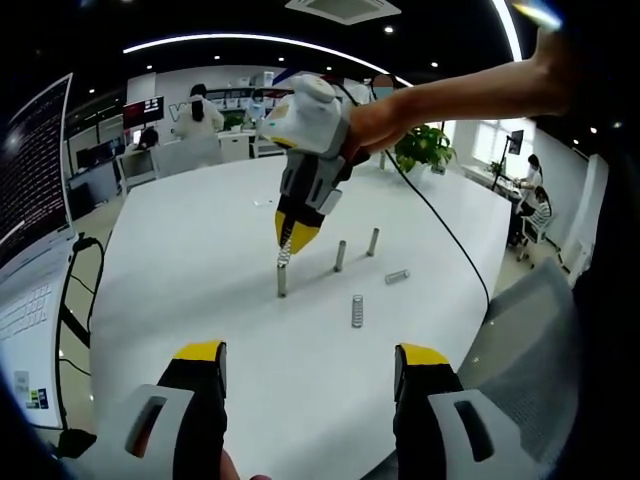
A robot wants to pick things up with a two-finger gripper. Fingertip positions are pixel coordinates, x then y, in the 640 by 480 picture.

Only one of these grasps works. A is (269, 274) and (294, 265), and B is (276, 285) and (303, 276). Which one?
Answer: A

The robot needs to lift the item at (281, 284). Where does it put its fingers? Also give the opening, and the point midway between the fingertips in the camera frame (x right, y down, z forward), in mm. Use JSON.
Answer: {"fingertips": [[270, 271], [296, 270]], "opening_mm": 36, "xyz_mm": [-44, 29, 283]}

